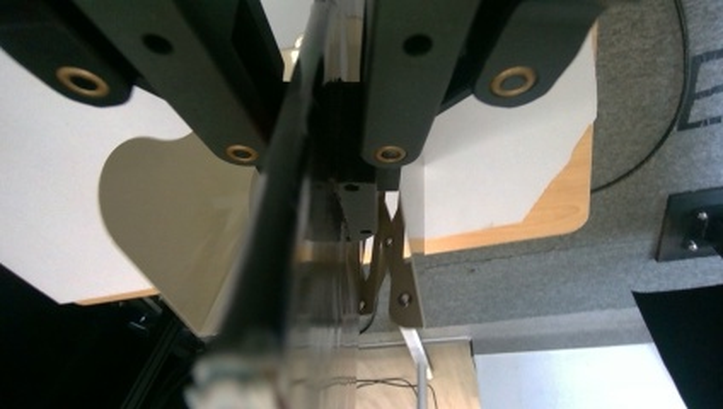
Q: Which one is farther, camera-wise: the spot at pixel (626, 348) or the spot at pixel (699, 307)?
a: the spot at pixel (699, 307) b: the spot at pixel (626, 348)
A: b
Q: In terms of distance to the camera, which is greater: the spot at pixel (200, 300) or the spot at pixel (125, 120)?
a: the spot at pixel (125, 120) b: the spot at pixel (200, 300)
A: a
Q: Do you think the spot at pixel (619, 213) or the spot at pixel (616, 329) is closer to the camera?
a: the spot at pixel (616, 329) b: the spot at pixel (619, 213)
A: b
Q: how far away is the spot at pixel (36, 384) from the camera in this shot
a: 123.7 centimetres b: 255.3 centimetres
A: a
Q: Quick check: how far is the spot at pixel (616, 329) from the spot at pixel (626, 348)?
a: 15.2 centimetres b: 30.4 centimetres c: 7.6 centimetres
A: c
